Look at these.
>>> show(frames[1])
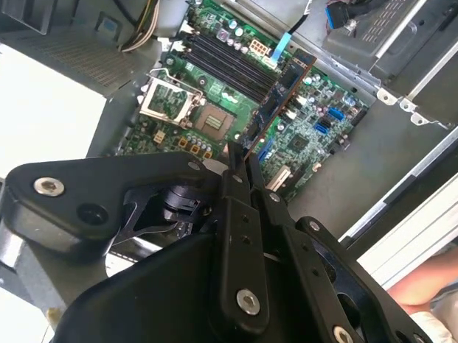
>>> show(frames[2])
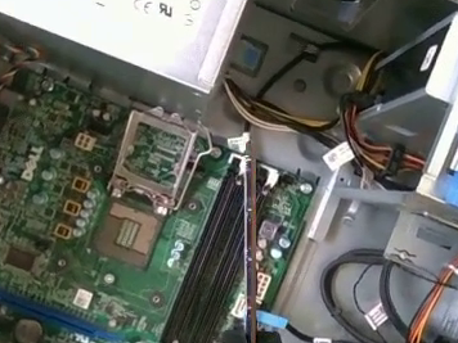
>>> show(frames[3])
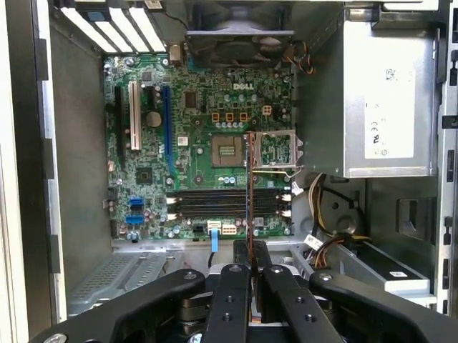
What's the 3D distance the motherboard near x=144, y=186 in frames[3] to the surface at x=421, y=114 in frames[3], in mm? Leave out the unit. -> 318
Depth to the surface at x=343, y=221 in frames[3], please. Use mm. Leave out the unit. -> 399
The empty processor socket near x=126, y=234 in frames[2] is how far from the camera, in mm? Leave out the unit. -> 374
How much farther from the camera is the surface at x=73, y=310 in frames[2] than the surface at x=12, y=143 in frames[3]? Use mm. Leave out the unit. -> 159
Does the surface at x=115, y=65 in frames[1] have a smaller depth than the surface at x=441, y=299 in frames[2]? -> yes
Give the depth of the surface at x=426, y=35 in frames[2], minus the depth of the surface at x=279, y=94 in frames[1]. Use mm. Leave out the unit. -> 128
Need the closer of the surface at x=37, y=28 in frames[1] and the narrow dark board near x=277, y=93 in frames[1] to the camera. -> narrow dark board near x=277, y=93 in frames[1]
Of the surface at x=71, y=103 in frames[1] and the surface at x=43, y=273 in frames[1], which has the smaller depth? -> surface at x=43, y=273 in frames[1]
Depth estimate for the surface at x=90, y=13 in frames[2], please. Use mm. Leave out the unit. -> 234
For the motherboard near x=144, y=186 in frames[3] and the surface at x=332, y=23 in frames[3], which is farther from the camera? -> motherboard near x=144, y=186 in frames[3]
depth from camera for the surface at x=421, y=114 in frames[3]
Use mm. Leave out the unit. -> 237
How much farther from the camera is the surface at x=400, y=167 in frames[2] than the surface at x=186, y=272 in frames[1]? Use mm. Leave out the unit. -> 294
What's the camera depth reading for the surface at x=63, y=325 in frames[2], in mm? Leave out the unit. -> 365
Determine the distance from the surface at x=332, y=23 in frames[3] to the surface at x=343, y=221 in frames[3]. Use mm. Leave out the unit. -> 261
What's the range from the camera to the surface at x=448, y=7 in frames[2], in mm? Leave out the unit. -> 246
